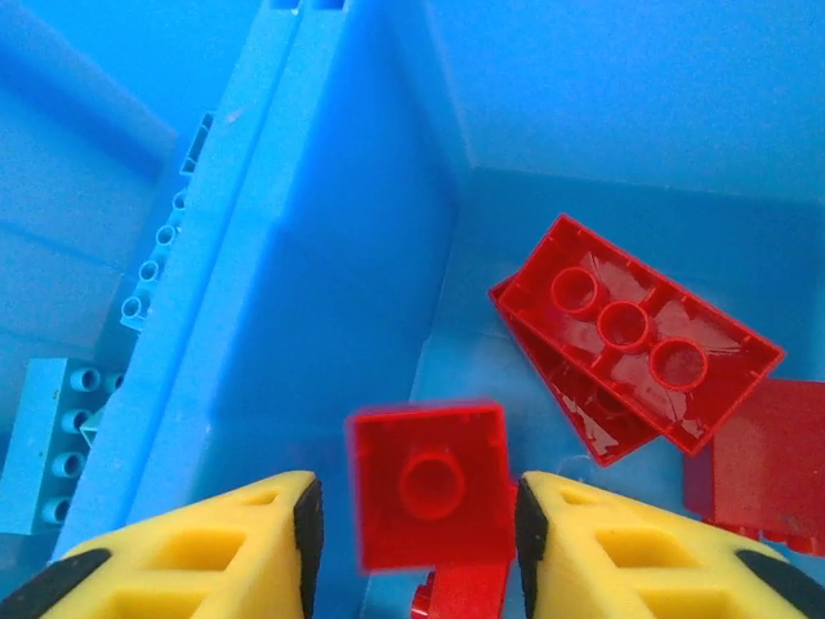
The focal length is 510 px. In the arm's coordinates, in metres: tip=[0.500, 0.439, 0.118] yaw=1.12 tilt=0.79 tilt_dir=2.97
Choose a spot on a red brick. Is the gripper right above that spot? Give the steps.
Red brick: pixel (426, 484)
Going straight down, the gripper lands at: (444, 489)
Offset right in the picture ≈ -0.004 m
Offset up in the picture ≈ 0.001 m
Picture right, in the arm's axes = (cos(yaw), sin(yaw)) = (cos(1.12), sin(1.12)) = (0.436, 0.900)
Picture up, in the arm's axes = (-sin(yaw), cos(yaw)) = (-0.900, 0.436)
Move = offset right × picture right + offset up × picture up = -0.004 × (0.436, 0.900) + 0.001 × (-0.900, 0.436) = (-0.003, -0.003) m
New position = tip + move = (0.500, 0.439) + (-0.003, -0.003) = (0.497, 0.436) m
Distance to move = √((-0.003)² + (-0.003)²) = 0.004 m
Lined up (within 0.02 m)? 0.004 < 0.02, so yes
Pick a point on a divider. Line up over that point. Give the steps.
Divider: pixel (277, 206)
Going straight down, the gripper lands at: (444, 489)
Offset right in the picture ≈ -0.020 m
Offset up in the picture ≈ 0.051 m
Picture right, in the arm's axes = (cos(yaw), sin(yaw)) = (cos(1.12), sin(1.12)) = (0.436, 0.900)
Picture up, in the arm's axes = (-sin(yaw), cos(yaw)) = (-0.900, 0.436)
Move = offset right × picture right + offset up × picture up = -0.020 × (0.436, 0.900) + 0.051 × (-0.900, 0.436) = (-0.055, 0.004) m
New position = tip + move = (0.500, 0.439) + (-0.055, 0.004) = (0.445, 0.443) m
Distance to move = √((-0.055)² + 0.004²) = 0.055 m
Lined up to begin with (within 0.02 m)? 0.055 ≥ 0.02, so no
